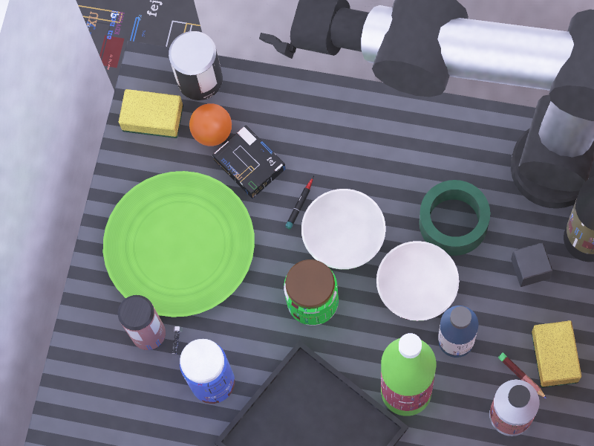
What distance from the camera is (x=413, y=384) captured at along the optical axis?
2076 mm

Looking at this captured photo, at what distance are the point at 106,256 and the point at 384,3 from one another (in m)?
0.819

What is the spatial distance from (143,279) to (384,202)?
39.3 cm

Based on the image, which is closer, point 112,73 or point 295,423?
point 295,423

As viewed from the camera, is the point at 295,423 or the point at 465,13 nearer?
the point at 465,13

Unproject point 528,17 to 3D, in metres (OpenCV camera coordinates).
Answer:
(0.424, -0.376, 2.781)

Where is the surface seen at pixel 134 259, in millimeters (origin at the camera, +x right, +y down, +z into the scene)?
(-253, 57, 2354)

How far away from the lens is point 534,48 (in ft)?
6.478

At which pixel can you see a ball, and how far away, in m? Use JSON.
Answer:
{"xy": [210, 124], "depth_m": 2.354}

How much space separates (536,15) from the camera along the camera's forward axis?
9.084 feet

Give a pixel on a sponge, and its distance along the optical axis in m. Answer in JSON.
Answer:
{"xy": [151, 113], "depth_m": 2.393}

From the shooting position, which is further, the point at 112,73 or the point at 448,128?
the point at 112,73

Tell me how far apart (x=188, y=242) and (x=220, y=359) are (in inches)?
10.81

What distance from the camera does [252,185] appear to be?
2.359 metres

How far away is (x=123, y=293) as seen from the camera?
2328mm

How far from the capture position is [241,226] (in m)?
2.355

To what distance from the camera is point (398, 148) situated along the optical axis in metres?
2.395

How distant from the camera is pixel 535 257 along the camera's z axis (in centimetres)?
228.0

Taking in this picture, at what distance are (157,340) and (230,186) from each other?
0.279m
